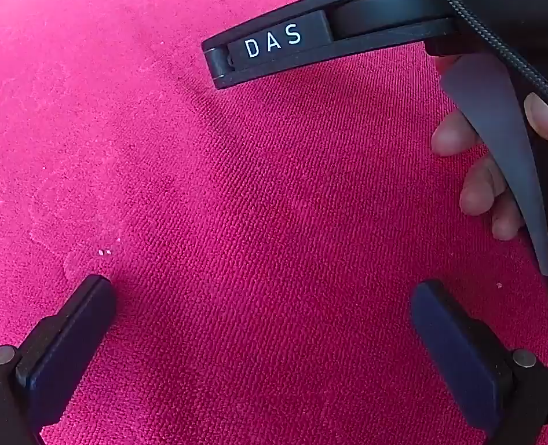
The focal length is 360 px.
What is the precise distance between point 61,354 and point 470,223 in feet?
0.480

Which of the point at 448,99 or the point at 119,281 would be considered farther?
the point at 448,99

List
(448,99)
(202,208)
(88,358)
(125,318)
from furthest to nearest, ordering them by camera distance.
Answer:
(448,99)
(202,208)
(125,318)
(88,358)

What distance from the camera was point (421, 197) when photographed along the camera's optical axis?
0.135 metres

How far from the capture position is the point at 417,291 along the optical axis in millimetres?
106

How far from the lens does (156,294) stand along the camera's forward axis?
0.373 ft

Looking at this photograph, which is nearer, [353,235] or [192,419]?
[192,419]

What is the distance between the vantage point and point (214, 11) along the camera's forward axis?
0.668 feet

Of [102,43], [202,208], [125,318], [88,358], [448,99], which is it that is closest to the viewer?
[88,358]

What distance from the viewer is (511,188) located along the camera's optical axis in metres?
0.106

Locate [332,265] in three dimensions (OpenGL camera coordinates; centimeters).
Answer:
(2.0, -1.5, -12.1)

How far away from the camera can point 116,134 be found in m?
0.147

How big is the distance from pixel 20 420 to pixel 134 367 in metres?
0.056

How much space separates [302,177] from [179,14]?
15.3 cm

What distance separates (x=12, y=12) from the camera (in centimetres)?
22.2

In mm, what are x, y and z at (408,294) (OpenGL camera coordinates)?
(47, -26, -116)

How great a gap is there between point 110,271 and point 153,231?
22 mm

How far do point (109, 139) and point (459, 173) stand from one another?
15.7 centimetres

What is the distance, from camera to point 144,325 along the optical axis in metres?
0.108

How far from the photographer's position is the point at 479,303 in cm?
11.3

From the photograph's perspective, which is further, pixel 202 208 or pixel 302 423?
pixel 202 208

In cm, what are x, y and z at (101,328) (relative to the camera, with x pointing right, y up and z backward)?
(-5.2, -3.4, -9.7)

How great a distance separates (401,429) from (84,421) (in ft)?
0.324
